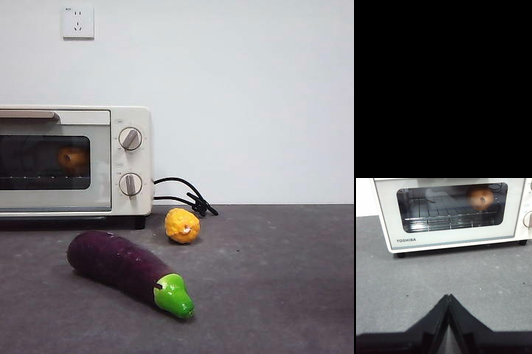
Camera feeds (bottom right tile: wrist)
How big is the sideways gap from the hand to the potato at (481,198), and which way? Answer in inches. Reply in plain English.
The left/right gap between the gripper fingers and the potato at (481,198) measures 2.6 in to the right.
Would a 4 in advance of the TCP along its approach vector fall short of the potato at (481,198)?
Yes
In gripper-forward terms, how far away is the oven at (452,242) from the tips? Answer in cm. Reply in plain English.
The forward offset of the oven at (452,242) from the gripper's fingertips along the approach axis is 27.7 cm.
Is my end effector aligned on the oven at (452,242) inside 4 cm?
Yes
